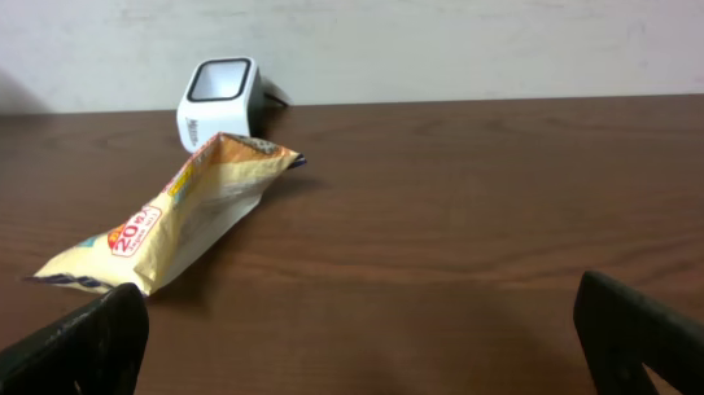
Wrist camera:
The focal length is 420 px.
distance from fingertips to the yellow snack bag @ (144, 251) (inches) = 9.1
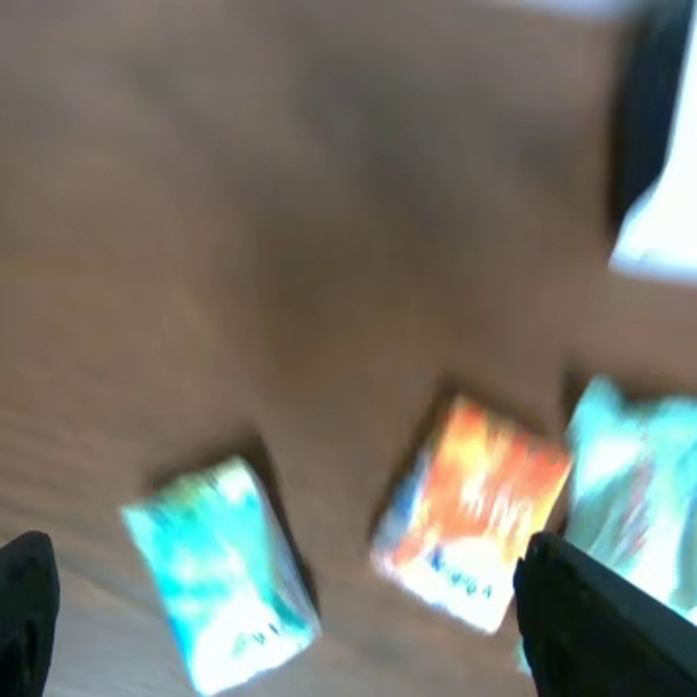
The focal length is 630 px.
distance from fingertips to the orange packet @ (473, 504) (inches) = 6.6
